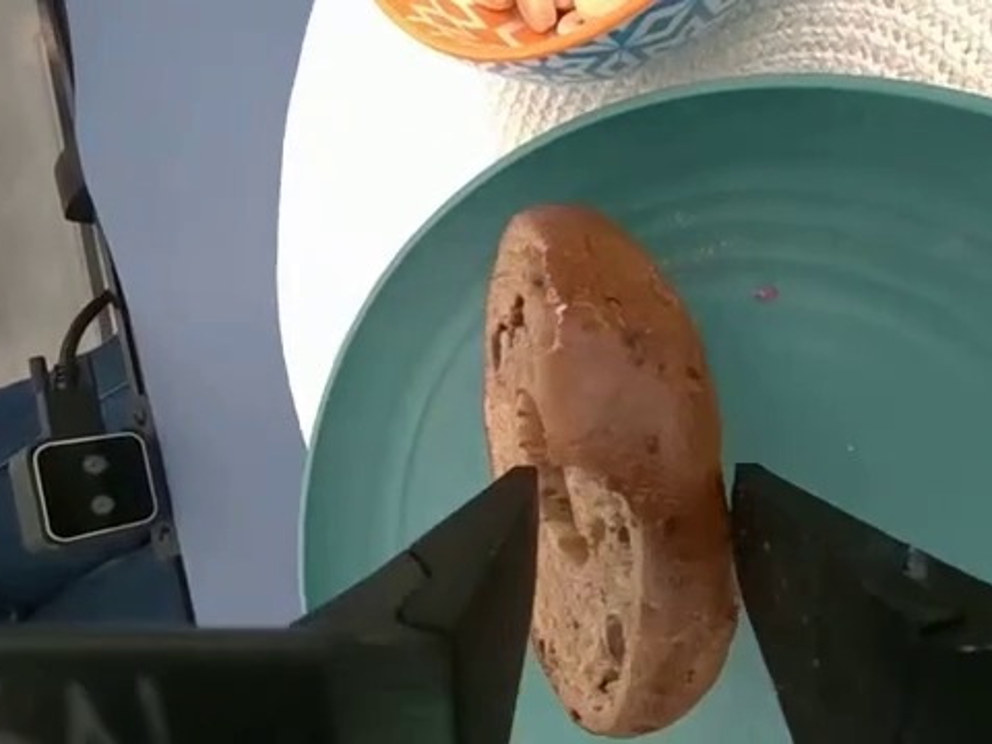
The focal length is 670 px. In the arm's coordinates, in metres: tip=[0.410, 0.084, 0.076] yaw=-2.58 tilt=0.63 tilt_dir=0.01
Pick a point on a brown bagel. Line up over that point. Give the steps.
Brown bagel: pixel (606, 432)
Where the gripper would land: (634, 487)
Gap right in the image ~ 0.002 m
Gap up in the image ~ 0.011 m
Image right, in the arm's axes = (cos(yaw), sin(yaw)) = (cos(-2.58), sin(-2.58)) = (-0.846, -0.533)
Image up, in the arm's axes = (-sin(yaw), cos(yaw)) = (0.533, -0.846)
Move = gap right * image right + gap up * image up = 0.002 * (-0.846, -0.533) + 0.011 * (0.533, -0.846) = (0.004, -0.010) m
Target = tip + move = (0.410, 0.084) + (0.004, -0.010) = (0.414, 0.074) m
Length of the move = sqrt(0.004**2 + (-0.010)**2) = 0.011 m
Lined up before the move (within 0.02 m)? 0.011 < 0.02, so yes
